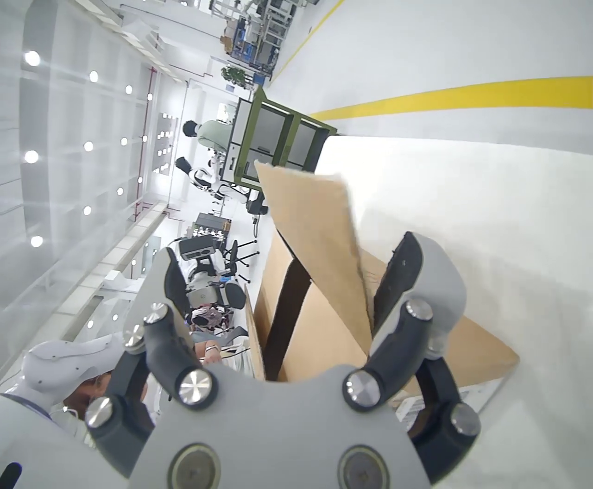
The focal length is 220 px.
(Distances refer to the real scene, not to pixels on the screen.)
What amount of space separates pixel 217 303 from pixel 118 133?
6.56 meters

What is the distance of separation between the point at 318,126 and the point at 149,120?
6181 millimetres

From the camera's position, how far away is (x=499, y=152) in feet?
0.73

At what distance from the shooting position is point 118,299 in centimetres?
471.8

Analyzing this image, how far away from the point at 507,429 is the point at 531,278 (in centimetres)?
13.6

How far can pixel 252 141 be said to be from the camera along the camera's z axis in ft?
5.60

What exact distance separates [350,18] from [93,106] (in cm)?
508.7

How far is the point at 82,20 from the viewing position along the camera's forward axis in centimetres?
347.8

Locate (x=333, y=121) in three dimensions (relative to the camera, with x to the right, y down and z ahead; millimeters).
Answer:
(406, -1078, 2076)

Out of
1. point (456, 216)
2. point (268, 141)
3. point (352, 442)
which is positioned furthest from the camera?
point (268, 141)

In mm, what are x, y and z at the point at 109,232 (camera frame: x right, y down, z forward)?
(-4398, -60, 5210)

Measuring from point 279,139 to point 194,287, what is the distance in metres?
1.55

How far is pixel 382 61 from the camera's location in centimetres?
153.6

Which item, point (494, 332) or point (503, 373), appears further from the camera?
point (494, 332)

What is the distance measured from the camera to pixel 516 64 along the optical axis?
29.33 inches

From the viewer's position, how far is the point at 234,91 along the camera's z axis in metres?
5.63

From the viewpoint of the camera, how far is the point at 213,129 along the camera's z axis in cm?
205.1

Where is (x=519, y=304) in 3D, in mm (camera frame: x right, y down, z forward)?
(206, 63, 184)

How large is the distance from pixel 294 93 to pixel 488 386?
3863mm

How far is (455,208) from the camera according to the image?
0.26 meters

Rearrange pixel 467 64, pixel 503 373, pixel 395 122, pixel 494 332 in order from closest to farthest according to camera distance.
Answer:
pixel 503 373, pixel 494 332, pixel 467 64, pixel 395 122

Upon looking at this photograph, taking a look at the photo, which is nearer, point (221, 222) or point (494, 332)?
point (494, 332)

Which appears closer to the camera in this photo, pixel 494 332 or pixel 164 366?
pixel 164 366
